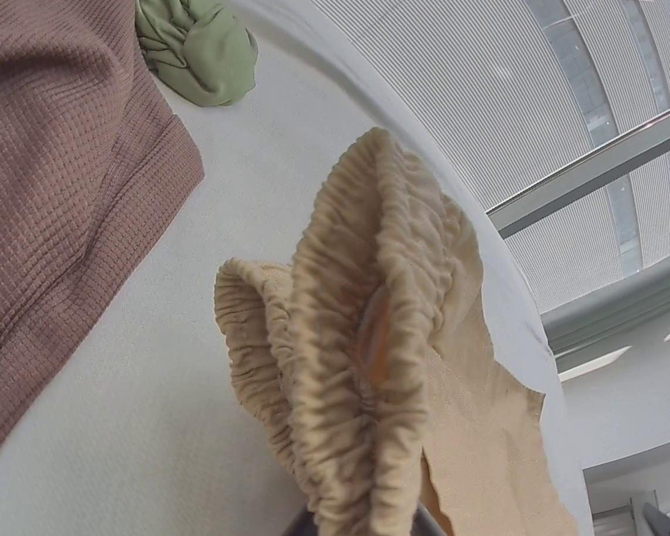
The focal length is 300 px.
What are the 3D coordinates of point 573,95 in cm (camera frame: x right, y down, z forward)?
(94.2, -75.0, 96.4)

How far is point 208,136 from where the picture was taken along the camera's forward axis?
0.545ft

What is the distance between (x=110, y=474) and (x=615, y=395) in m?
2.258

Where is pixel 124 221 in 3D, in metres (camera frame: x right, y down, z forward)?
(-0.074, -0.019, 0.098)

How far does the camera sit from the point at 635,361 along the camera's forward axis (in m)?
1.303

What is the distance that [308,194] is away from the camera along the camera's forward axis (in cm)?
21.0

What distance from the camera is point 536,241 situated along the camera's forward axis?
131.3cm

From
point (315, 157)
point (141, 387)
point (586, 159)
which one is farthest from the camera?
point (586, 159)

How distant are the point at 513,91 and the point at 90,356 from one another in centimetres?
141.7

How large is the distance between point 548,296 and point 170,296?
6.191 feet

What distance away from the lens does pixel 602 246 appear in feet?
4.072

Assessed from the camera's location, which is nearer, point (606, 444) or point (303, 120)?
point (303, 120)

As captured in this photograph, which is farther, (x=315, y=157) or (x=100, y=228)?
(x=315, y=157)

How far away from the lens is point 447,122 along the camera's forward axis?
114.7cm

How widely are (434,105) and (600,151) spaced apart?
2.611 feet

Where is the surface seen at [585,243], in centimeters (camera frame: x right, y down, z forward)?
(125.1, -17.5, 125.7)

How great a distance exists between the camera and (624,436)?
3.650 feet

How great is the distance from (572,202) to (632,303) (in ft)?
2.655

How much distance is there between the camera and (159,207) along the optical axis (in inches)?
4.44

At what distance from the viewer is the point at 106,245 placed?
0.090 m

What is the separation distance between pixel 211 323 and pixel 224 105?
151 mm

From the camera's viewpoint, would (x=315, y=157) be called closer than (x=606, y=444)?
Yes

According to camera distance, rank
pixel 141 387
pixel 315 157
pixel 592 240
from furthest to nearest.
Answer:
pixel 592 240 → pixel 315 157 → pixel 141 387
